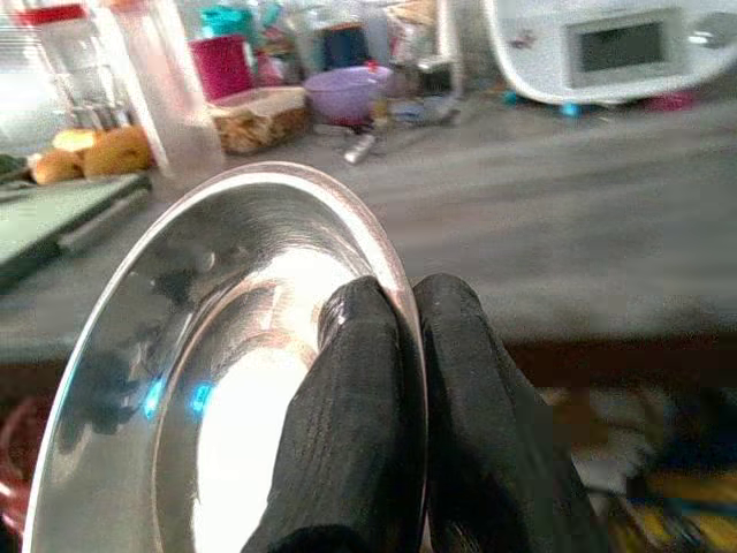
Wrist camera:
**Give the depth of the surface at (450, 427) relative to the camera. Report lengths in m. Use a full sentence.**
The range from the camera to the surface at (450, 427) is 0.061 meters.

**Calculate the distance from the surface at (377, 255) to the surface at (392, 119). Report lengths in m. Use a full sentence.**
The segment joining the surface at (377, 255) and the surface at (392, 119) has a length of 0.568 meters.

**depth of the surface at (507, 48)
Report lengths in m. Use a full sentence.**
Looking through the camera, the surface at (507, 48) is about 0.556 meters away.

